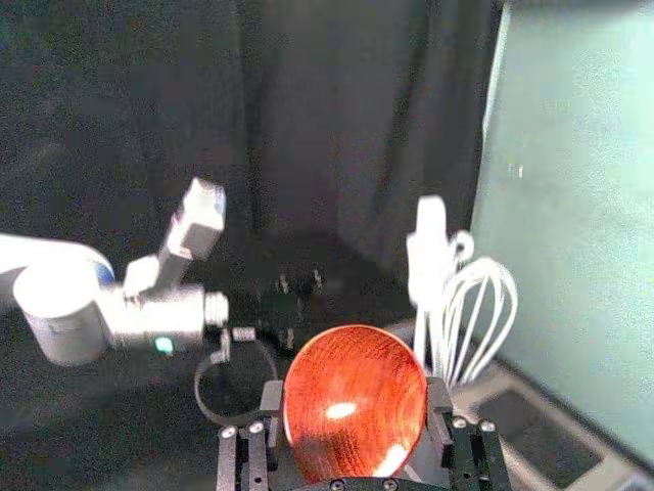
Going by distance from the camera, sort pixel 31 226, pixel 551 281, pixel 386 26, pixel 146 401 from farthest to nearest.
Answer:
1. pixel 551 281
2. pixel 386 26
3. pixel 31 226
4. pixel 146 401

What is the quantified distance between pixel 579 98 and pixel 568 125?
0.151 ft

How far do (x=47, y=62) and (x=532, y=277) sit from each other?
3.071 ft

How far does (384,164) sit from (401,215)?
133 mm

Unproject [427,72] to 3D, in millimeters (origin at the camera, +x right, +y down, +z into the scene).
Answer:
(201, -346, 795)

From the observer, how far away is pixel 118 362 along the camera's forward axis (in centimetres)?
48.5

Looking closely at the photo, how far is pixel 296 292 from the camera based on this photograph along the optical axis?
440mm

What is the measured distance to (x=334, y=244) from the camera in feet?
2.768

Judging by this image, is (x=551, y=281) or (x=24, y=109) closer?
(x=24, y=109)

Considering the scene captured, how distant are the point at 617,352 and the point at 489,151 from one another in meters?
0.454

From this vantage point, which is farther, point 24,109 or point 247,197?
point 247,197

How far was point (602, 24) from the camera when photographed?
0.644 metres

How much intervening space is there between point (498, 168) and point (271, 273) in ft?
1.728

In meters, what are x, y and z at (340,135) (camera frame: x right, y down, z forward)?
(0.029, -0.224, 0.813)

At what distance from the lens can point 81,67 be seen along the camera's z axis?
609 millimetres

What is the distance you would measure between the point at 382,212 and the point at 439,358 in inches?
26.07

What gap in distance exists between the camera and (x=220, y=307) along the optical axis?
1.280 ft

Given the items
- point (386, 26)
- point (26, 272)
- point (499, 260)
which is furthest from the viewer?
point (499, 260)

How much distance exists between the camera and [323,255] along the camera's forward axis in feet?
2.654

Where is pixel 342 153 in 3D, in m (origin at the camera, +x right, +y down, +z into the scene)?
(0.034, -0.191, 0.833)

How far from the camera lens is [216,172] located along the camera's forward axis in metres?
0.752

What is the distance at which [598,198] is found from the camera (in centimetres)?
69.5

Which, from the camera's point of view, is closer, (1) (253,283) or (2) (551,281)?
(1) (253,283)
